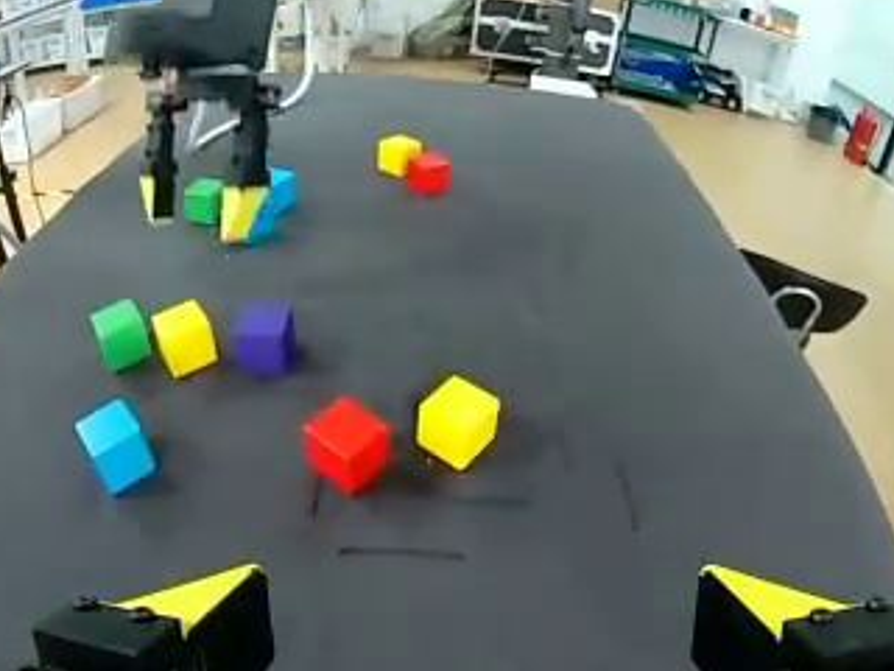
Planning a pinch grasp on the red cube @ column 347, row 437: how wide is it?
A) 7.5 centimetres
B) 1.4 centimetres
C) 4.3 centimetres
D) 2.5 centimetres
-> C
